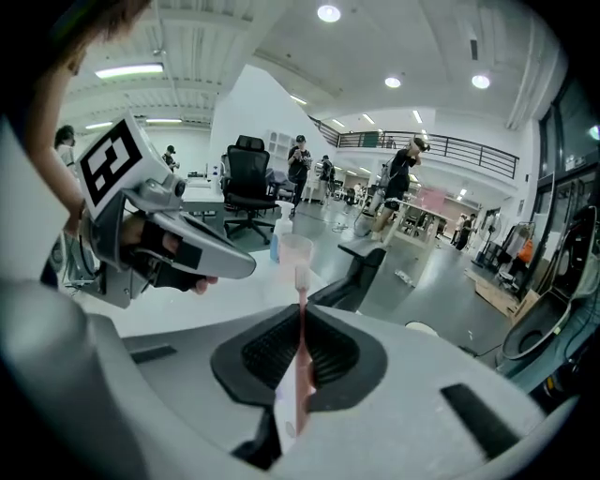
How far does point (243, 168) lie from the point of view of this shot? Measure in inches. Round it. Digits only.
58
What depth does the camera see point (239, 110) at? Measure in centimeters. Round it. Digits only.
229
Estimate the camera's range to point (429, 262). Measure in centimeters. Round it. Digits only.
183
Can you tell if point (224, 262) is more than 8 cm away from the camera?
Yes.
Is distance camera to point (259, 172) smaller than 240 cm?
Yes.
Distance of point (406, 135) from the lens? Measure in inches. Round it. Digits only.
166
